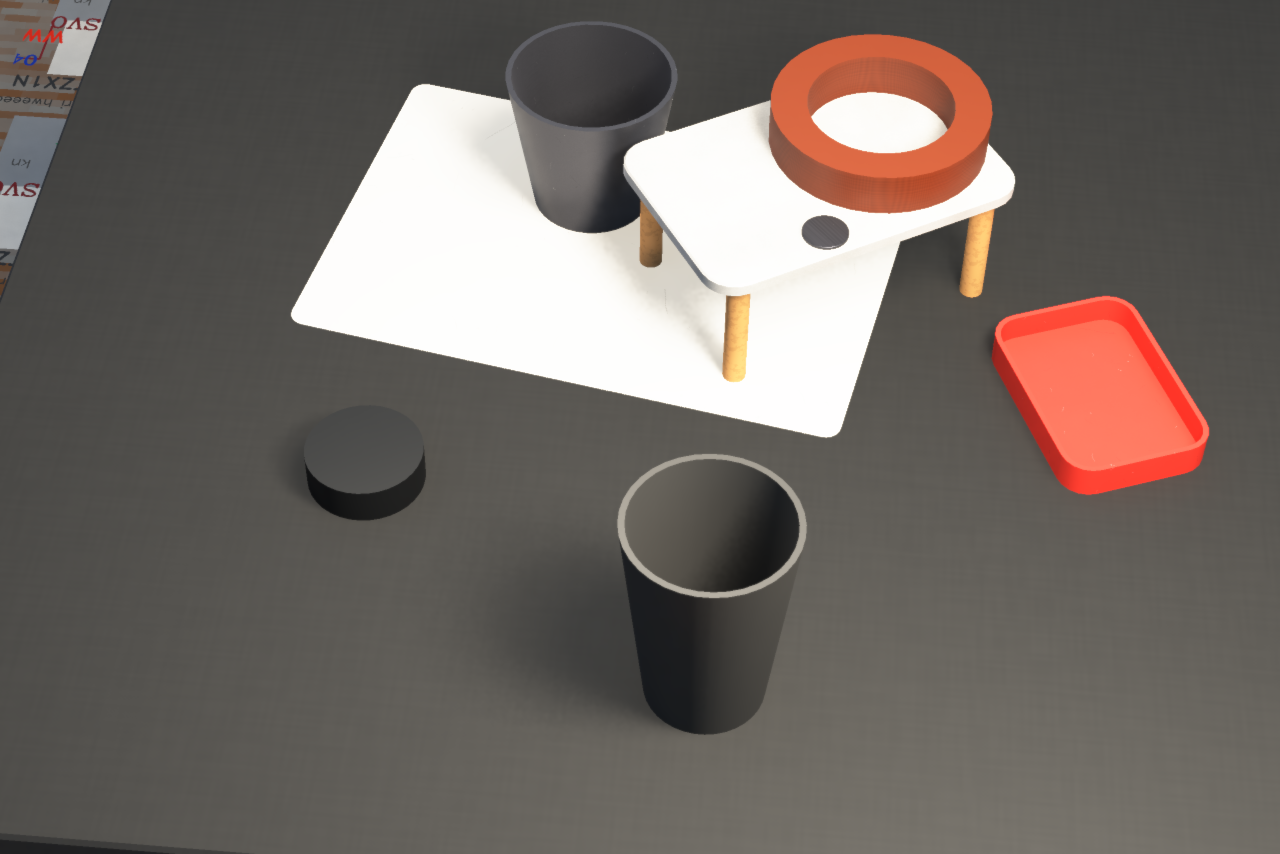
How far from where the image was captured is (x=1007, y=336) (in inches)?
51.68

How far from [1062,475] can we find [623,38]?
1.109 feet

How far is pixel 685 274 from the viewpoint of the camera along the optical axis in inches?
53.14

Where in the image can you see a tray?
(1099, 395)

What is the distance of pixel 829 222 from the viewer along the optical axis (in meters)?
1.26

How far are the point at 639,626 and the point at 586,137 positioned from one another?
12.21 inches

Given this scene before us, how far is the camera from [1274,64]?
1475 mm

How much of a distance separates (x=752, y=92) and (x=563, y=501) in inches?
12.94

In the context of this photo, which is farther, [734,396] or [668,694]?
[734,396]

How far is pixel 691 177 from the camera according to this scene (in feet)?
4.23

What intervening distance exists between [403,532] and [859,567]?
0.22m

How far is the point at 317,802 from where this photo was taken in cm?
111.9

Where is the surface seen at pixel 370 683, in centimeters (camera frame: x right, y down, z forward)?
(-12.4, 11.8, 116.4)

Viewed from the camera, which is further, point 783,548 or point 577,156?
point 577,156

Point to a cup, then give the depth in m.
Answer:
(709, 550), 1.144 m

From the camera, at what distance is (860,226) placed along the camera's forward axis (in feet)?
4.15

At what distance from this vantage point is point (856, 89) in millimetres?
1334

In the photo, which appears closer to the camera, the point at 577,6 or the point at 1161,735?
the point at 1161,735

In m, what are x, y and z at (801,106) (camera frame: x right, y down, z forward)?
(0.082, -0.164, 1.291)
